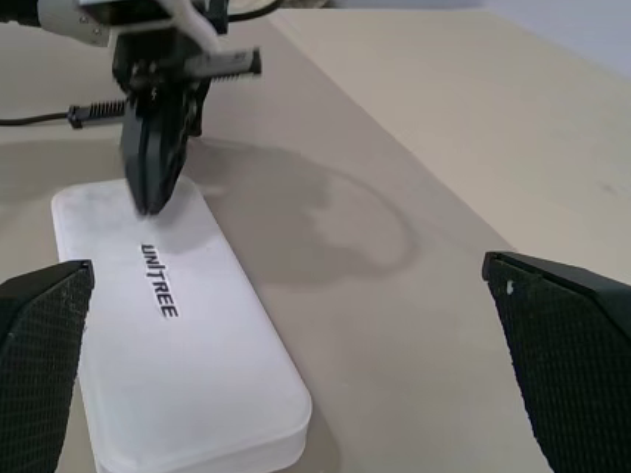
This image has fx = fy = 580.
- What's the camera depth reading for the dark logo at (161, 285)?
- 0.286 metres
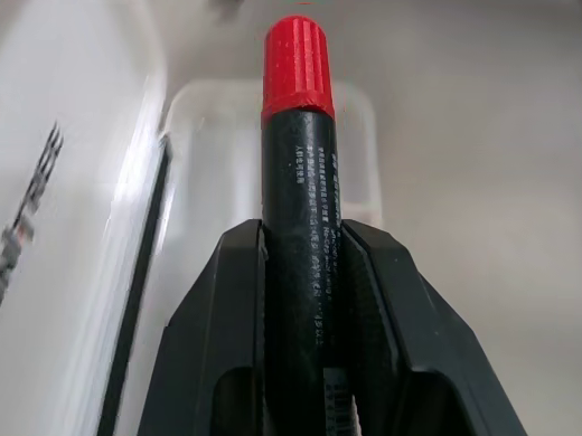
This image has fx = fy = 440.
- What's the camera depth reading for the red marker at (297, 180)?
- 0.091 metres
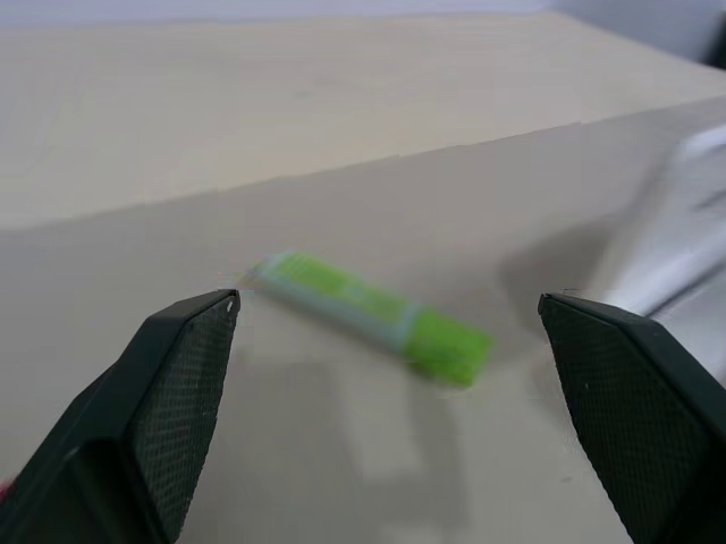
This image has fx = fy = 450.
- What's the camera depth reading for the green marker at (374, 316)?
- 0.211 metres
